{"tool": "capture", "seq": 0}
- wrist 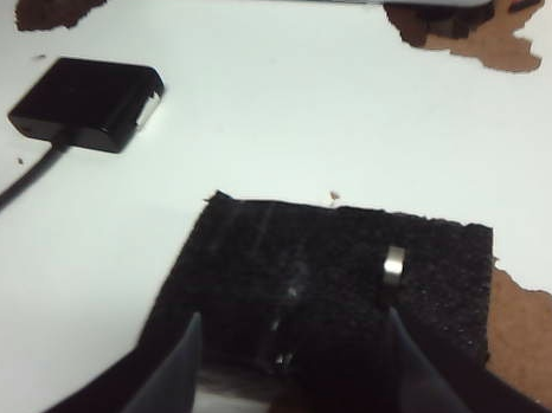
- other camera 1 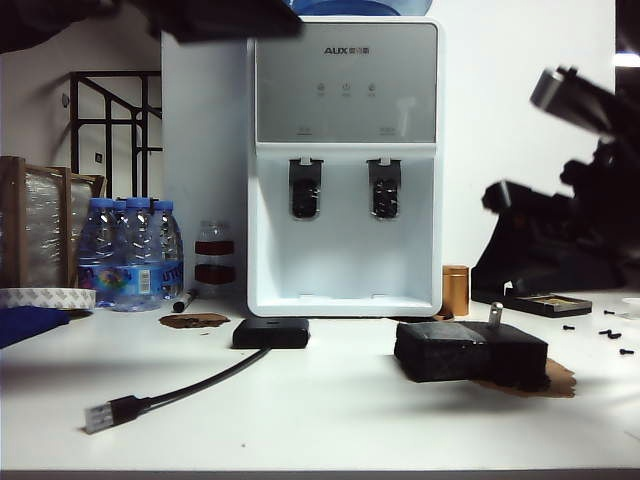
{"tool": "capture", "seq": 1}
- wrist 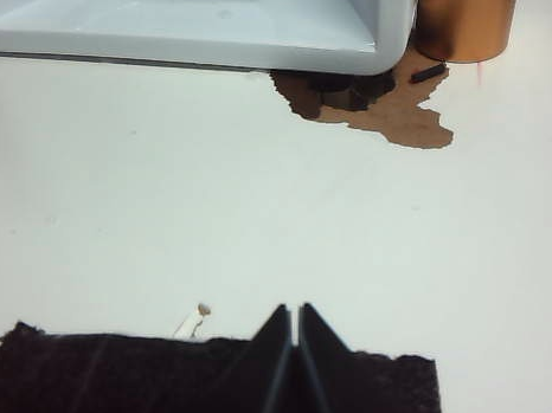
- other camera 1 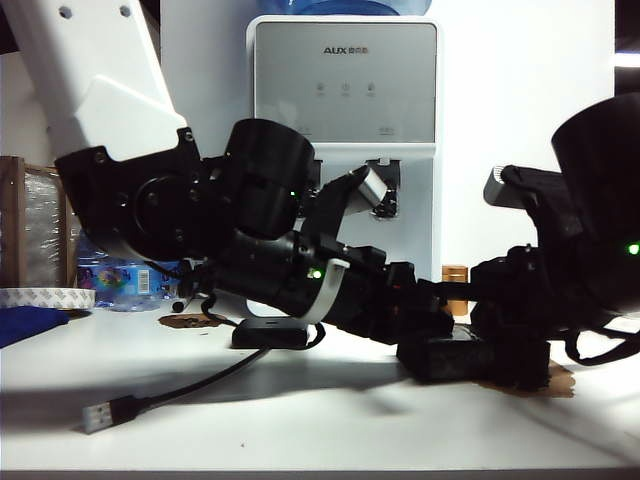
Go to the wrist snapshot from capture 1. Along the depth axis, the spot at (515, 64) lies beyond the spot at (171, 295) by 7.6 centimetres.
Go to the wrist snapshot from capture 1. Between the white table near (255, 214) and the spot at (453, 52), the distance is 13.5 centimetres.
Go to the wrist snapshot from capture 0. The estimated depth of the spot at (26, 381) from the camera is 22.0 centimetres.
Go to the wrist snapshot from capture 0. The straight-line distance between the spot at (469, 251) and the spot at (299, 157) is 10.4 centimetres.
